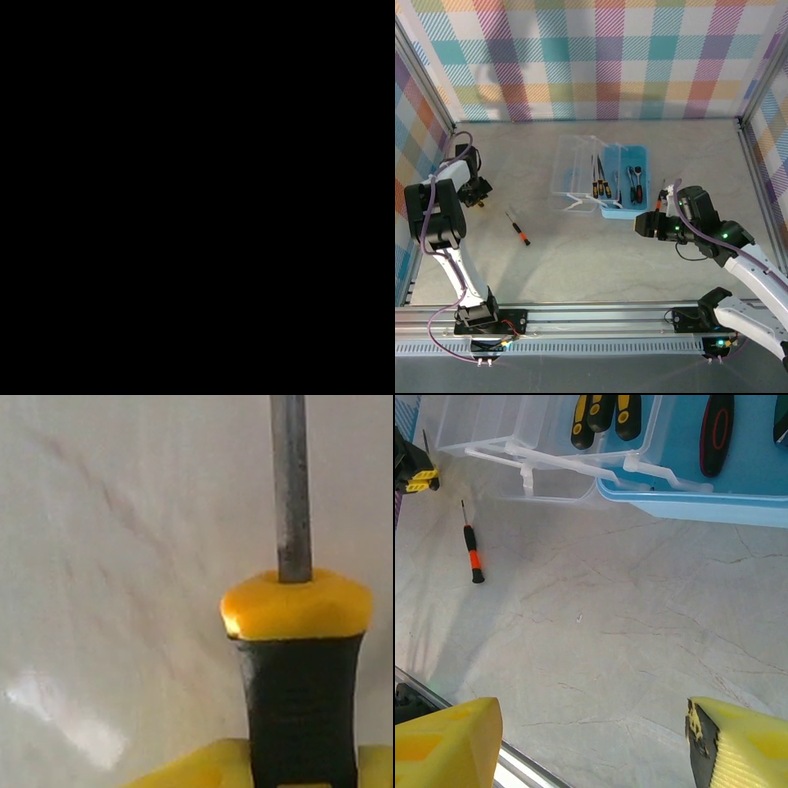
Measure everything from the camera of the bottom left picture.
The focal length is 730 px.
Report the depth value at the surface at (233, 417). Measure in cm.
8.9 cm
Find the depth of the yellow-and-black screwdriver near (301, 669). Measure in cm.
7.9 cm
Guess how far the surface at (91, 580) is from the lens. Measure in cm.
9.9 cm
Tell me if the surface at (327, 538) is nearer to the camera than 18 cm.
yes
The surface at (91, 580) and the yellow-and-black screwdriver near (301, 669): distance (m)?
0.034 m
